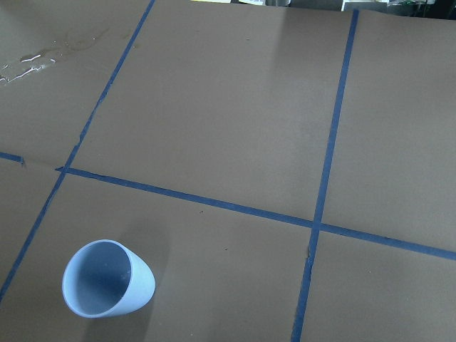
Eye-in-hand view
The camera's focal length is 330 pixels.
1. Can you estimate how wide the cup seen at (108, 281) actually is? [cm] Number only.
10
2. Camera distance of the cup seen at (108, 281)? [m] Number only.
0.43
